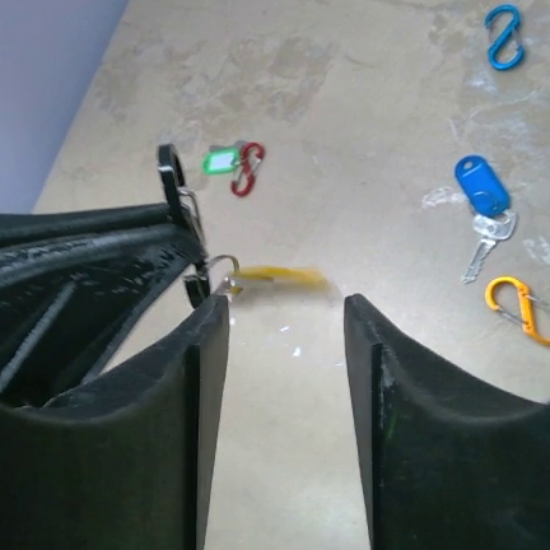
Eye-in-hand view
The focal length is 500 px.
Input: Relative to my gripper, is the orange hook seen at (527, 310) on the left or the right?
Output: Right
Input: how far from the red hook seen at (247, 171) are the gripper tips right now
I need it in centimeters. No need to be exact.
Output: Approx. 32 cm
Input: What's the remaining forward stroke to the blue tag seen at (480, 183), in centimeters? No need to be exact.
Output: Approx. 16 cm
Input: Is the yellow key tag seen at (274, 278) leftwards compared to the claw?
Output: Yes
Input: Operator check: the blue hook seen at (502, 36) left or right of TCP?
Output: Right
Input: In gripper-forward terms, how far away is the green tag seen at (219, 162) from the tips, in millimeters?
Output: Approx. 284 mm
